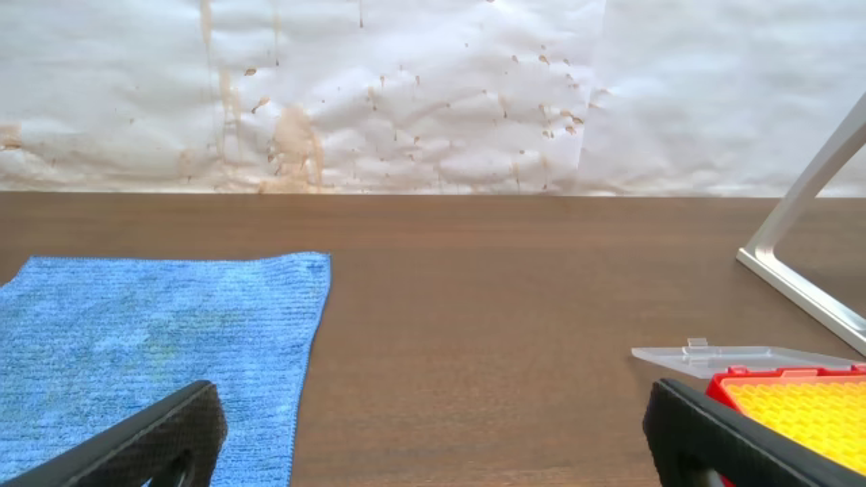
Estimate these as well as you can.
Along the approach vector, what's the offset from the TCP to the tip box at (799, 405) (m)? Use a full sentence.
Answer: Along the tool axis, the tip box at (799, 405) sits beyond the tool tip by 0.129 meters.
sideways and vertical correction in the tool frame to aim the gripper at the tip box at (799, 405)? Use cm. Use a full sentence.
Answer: Aligning the claw with the tip box at (799, 405) in the gripper frame takes 21.2 centimeters to the right and 12.3 centimeters down.
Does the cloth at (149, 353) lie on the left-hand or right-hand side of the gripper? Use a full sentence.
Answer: From the hand's current position, the cloth at (149, 353) is to the left.
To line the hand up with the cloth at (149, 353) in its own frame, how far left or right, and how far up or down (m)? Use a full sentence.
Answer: To line the gripper up with the cloth at (149, 353) in its own frame, it should move 0.221 meters to the left and 0.148 meters down.
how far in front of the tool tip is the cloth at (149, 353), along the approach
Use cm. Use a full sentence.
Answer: Only counting the approach direction, the cloth at (149, 353) is forward of the fingertip plane by 17.5 centimeters.
